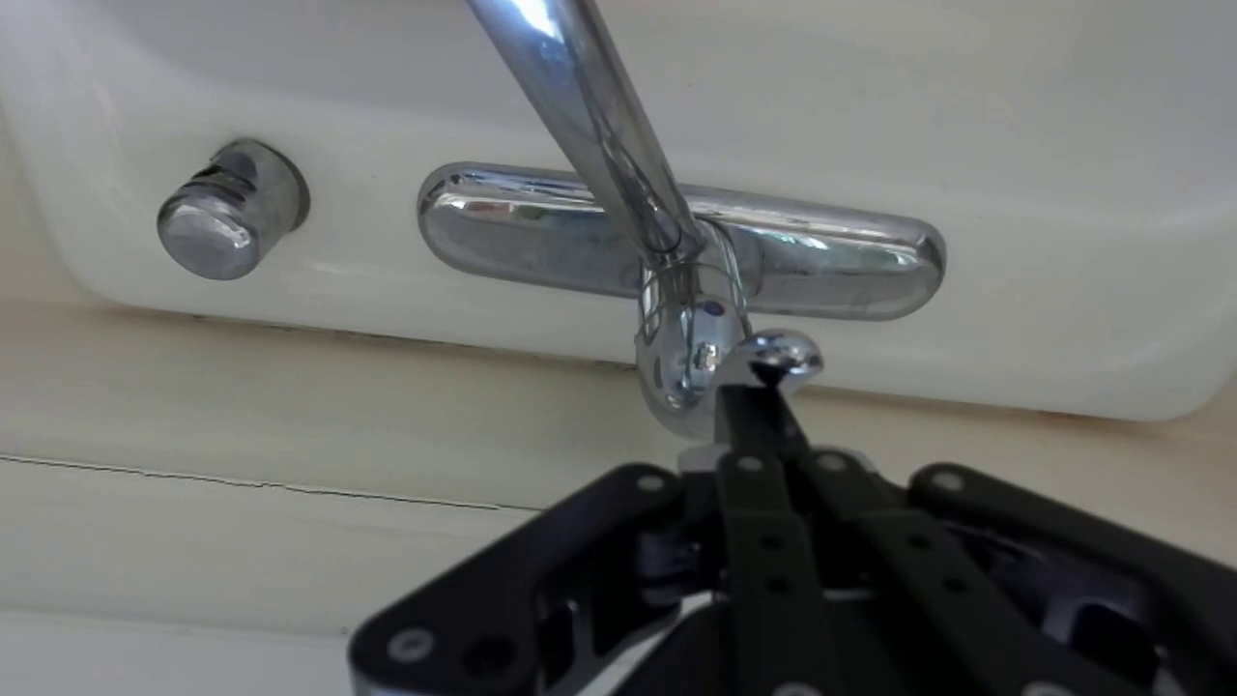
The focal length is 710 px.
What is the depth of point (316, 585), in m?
0.321
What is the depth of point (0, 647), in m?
0.287
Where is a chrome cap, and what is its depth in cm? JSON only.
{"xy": [228, 212], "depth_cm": 29.5}
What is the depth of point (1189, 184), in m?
0.339
